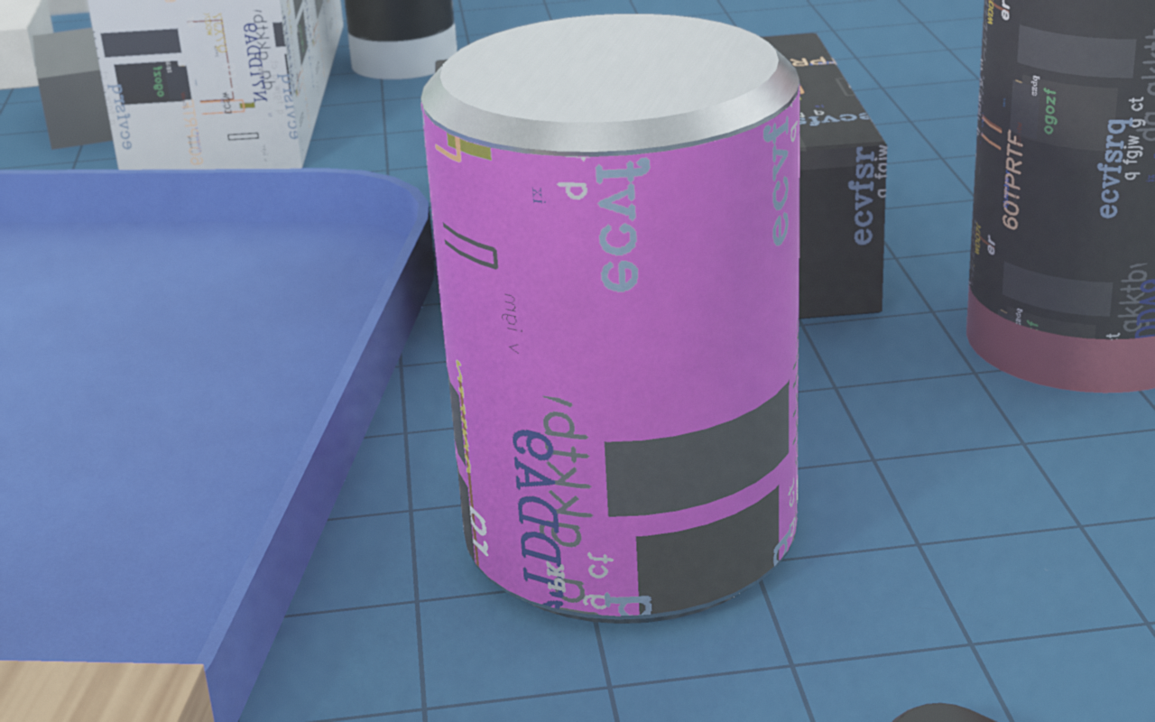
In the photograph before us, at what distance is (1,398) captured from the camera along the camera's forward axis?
0.465 metres

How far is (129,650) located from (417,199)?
0.659 ft

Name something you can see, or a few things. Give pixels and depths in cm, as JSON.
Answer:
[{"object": "block", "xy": [71, 88], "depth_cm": 63.3}]

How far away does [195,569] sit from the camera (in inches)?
15.28

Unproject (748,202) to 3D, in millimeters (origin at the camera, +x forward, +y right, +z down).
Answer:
(329, 32, -30)

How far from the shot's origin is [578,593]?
0.361m

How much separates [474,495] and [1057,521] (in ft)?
0.428

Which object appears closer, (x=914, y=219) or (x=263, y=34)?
(x=914, y=219)

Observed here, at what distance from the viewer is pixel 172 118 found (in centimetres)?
59.9

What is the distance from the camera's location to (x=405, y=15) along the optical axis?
0.680 metres

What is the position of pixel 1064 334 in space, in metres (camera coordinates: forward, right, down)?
(0.438, 0.121, -0.007)

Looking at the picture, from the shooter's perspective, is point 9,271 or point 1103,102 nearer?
point 1103,102

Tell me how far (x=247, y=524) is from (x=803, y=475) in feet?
0.425

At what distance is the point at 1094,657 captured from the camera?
1.145 feet

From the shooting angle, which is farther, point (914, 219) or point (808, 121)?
point (914, 219)

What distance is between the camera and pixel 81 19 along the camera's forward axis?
0.789m

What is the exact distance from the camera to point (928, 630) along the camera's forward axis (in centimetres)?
36.0

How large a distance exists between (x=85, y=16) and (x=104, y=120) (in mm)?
173
